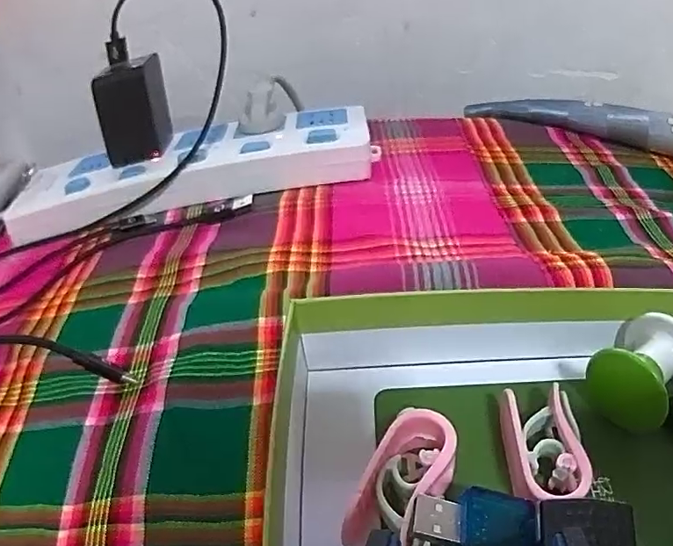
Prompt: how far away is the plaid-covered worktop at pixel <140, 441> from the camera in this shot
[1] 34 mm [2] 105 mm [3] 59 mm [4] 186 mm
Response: [4] 186 mm

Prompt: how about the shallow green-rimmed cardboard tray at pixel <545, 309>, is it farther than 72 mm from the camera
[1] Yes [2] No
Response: [1] Yes

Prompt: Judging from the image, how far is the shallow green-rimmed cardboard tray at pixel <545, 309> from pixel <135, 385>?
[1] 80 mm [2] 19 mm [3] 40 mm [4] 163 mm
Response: [4] 163 mm

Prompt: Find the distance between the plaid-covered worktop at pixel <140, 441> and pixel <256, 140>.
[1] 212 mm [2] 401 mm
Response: [1] 212 mm

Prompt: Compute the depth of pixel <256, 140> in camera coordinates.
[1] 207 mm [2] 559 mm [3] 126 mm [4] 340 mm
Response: [4] 340 mm

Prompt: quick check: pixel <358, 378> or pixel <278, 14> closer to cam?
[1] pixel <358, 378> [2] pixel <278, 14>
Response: [1] pixel <358, 378>

